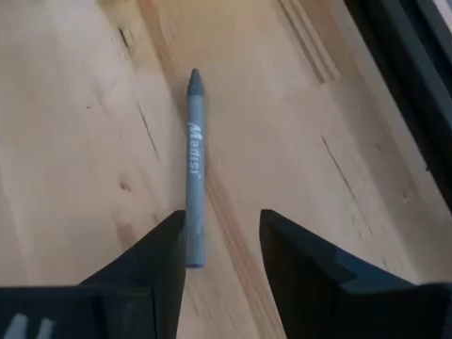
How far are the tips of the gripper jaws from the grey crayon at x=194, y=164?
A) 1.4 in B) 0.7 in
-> A
